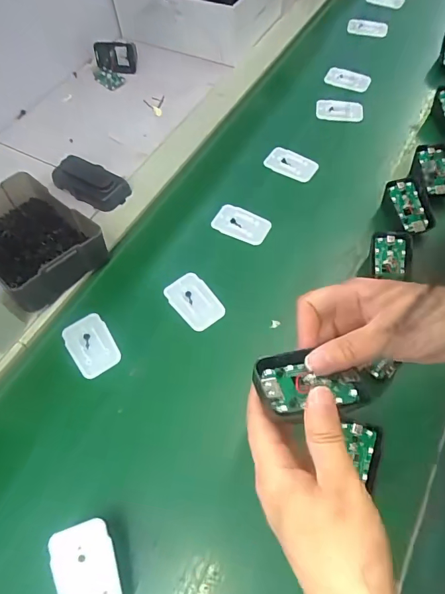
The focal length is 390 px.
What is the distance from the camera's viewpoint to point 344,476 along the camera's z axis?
0.199 m

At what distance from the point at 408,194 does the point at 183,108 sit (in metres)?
0.348

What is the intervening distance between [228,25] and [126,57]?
0.564 ft

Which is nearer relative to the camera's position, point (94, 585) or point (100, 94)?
point (94, 585)

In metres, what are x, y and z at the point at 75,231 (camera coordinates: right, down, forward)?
(-0.181, -0.080, 0.479)

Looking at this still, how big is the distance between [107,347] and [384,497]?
33.8cm

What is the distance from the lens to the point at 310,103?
598 millimetres

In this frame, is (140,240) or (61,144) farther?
(61,144)

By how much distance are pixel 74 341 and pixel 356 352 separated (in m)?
0.299

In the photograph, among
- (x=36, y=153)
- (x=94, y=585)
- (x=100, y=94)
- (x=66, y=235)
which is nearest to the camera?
(x=94, y=585)

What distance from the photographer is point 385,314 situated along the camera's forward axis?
0.825ft

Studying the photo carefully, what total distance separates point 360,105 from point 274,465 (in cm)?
57.4

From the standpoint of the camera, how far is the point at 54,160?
21.49 inches

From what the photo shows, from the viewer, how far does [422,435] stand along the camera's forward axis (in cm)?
42.4

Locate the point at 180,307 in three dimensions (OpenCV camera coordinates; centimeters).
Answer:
(-4.7, 1.2, 43.3)

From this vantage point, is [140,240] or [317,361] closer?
[317,361]

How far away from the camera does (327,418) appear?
0.700 ft

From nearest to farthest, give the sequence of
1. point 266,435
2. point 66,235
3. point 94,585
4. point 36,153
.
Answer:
point 266,435 → point 94,585 → point 66,235 → point 36,153

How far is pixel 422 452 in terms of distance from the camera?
42.1 cm

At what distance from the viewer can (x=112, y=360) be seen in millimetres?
406

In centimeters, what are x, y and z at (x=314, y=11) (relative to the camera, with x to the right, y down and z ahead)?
(17.3, -53.5, 73.0)

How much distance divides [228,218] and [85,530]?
14.19 inches

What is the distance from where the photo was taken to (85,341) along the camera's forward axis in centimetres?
41.7
